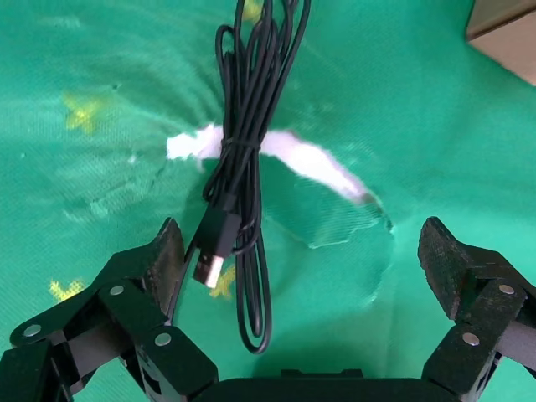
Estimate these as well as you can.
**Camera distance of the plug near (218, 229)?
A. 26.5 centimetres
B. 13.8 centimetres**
B.

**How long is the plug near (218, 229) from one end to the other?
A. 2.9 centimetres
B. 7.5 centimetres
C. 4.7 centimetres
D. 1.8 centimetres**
A.

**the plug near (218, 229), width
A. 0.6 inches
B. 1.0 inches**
A.

